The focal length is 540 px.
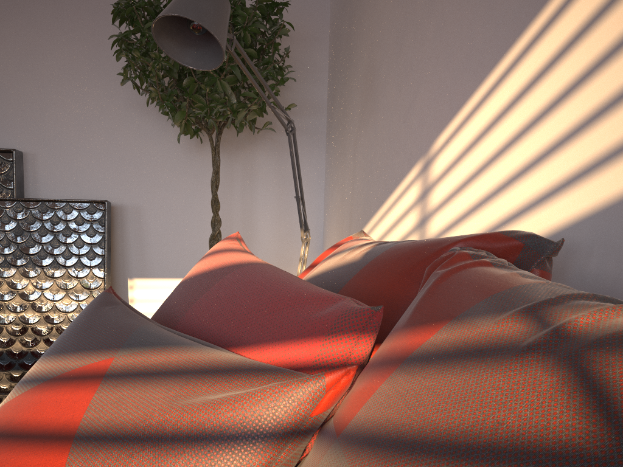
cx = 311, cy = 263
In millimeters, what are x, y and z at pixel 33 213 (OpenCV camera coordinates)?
(-1295, -233, 2506)

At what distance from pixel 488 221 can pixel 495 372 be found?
0.71 meters

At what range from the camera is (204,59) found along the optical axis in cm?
148

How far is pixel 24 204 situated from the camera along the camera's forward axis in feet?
8.20

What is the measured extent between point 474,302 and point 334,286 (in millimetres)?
437

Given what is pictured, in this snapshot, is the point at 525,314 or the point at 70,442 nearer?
the point at 525,314

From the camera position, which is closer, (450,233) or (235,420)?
(235,420)

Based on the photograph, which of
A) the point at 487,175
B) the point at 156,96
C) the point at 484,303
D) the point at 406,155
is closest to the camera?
the point at 484,303

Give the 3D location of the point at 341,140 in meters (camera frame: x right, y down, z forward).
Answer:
(0.14, -0.55, 2.43)

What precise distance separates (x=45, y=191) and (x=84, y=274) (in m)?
0.49

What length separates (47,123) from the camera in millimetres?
2619

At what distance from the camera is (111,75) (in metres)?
2.63

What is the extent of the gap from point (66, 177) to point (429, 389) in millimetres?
2648

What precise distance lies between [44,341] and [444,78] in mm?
2152

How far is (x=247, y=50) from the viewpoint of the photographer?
7.28 ft

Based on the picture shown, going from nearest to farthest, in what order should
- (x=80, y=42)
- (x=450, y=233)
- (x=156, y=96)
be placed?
1. (x=450, y=233)
2. (x=156, y=96)
3. (x=80, y=42)

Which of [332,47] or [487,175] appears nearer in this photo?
[487,175]

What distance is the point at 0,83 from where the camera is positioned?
2.57 metres

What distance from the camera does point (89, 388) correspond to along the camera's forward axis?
2.10 ft

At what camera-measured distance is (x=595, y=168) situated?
2.43ft

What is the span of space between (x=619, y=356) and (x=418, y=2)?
1353 mm

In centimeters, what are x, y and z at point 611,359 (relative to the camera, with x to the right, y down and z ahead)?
(18, 6, 33)

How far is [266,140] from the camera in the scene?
110 inches
